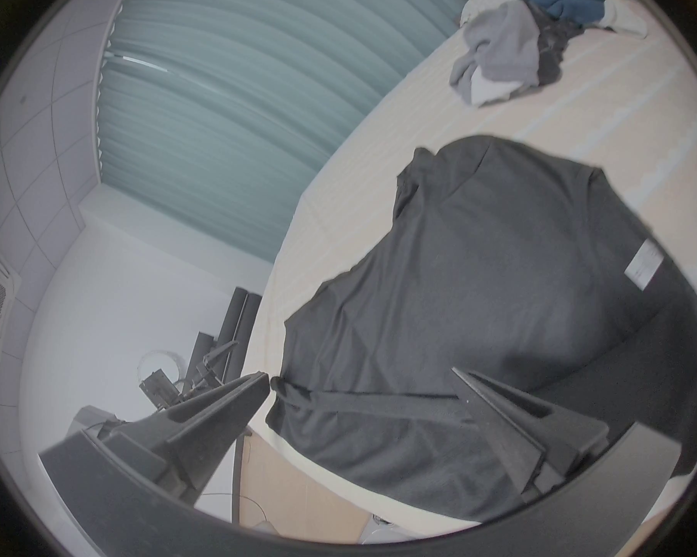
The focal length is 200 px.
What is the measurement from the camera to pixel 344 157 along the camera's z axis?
0.82 meters

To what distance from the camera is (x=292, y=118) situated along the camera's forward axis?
3.772ft

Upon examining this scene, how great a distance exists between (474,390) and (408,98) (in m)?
0.81

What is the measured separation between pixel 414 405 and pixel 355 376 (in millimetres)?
91

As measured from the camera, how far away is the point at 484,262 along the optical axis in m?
0.16

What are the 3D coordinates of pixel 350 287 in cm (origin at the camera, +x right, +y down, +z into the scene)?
(0.3, 1.4, 31.8)

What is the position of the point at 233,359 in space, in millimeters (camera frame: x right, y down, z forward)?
(-1191, 840, 1809)

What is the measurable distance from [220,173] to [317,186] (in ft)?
3.79

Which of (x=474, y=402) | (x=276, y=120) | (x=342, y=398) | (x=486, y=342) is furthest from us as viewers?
(x=276, y=120)

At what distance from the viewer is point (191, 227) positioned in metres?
2.00

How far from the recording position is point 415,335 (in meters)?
0.19

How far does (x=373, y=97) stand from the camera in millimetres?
1013

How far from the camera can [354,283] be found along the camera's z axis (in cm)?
31.3

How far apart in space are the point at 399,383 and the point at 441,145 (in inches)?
14.18

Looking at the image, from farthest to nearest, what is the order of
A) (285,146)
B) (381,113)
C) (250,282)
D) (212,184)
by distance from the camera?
(250,282)
(212,184)
(285,146)
(381,113)

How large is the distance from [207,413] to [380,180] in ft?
1.51

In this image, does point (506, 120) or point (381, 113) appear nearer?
point (506, 120)

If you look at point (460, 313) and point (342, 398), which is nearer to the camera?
point (460, 313)

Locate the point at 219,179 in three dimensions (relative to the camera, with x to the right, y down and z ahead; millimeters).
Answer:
(-1204, -912, 1530)

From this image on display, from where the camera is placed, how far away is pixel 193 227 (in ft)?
6.61

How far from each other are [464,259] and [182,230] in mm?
2794

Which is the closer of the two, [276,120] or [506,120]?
[506,120]

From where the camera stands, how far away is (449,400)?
133mm
